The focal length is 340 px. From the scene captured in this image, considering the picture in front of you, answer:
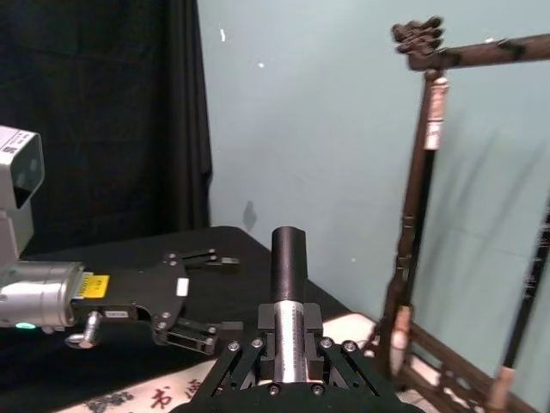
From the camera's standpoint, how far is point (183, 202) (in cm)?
95.7

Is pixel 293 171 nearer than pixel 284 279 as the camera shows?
No

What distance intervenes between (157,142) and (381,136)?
0.664 metres

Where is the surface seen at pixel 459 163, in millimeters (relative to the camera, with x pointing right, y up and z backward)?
(201, 46, -362)

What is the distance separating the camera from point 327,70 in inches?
20.46

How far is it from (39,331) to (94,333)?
0.249m

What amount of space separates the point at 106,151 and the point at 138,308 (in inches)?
26.24

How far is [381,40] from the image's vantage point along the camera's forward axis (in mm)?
431

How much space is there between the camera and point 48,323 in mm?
288

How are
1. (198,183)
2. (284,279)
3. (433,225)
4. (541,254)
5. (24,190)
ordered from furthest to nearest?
(198,183), (433,225), (24,190), (541,254), (284,279)

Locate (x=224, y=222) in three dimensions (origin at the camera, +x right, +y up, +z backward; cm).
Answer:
(-13.3, -4.3, -93.5)

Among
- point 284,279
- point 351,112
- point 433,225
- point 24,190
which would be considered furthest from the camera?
point 351,112

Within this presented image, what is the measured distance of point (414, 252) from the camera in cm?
29.0

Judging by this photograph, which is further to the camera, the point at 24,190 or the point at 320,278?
the point at 320,278

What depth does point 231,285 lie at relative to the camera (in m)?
0.582

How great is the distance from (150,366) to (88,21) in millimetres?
754

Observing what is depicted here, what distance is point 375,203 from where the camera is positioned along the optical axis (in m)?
0.473

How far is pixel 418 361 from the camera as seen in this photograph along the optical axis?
1.263 feet

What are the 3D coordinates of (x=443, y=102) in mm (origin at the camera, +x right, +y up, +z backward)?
(125, 76, -245)

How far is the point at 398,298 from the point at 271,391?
0.229 meters

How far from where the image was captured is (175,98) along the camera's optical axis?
0.882m

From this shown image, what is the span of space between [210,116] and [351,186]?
1.821 feet

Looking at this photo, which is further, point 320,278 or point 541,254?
point 320,278
